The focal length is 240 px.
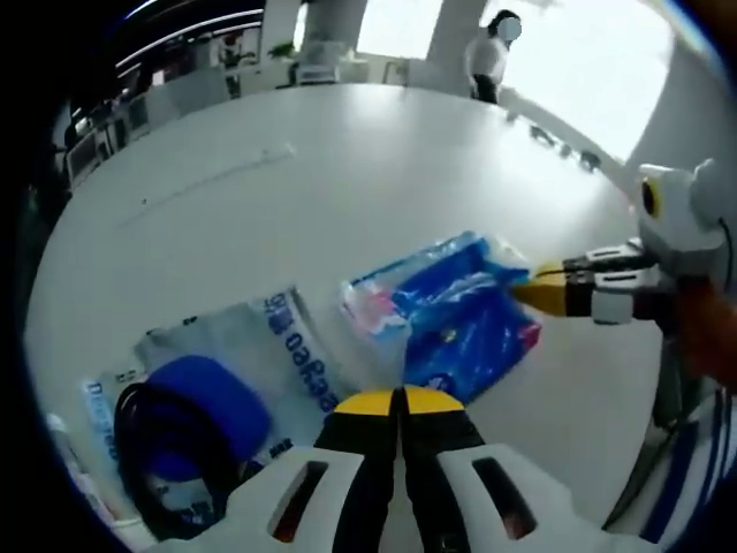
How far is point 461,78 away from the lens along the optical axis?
964 millimetres

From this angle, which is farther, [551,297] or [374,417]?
[551,297]

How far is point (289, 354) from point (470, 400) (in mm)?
114

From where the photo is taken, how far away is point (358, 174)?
0.890ft

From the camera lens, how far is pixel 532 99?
1.32 meters

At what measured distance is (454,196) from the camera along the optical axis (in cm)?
28.0

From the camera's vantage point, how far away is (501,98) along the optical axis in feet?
4.95

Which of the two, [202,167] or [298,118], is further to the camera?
[298,118]

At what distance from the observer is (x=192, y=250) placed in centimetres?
16.7

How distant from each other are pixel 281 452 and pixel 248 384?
0.142 ft

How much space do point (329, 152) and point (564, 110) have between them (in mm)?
2031

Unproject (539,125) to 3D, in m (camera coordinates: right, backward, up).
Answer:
(1.180, -1.370, 1.267)

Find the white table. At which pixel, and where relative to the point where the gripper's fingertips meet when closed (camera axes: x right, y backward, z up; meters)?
(288, 196), offset (-0.104, -0.103, 0.142)

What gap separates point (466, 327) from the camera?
0.511 feet

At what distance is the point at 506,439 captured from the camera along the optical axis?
5.07 inches

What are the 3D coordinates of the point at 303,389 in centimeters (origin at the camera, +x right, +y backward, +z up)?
(-4.7, -11.7, -5.7)

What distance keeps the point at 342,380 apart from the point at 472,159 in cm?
40.8

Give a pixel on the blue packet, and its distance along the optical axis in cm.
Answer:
(461,311), 15.6 cm

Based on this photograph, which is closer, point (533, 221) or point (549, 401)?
point (549, 401)
